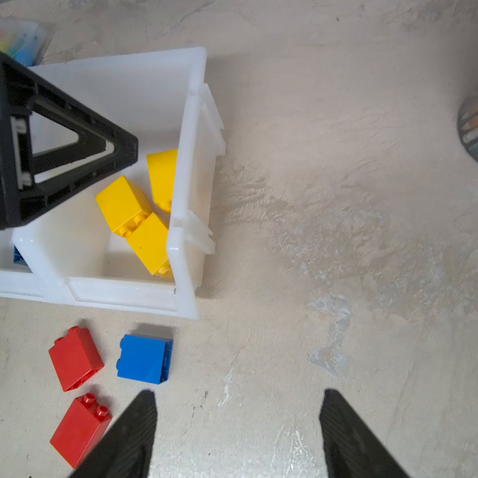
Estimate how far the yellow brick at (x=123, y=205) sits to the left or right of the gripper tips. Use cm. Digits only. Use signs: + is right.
-9.5
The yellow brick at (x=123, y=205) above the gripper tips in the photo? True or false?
True.
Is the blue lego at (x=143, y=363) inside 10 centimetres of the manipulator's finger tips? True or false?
False.
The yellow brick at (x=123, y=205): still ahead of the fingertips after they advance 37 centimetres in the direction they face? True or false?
False.
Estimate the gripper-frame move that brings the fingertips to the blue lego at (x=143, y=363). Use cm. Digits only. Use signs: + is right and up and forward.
-7.5, -9.5, 10.7
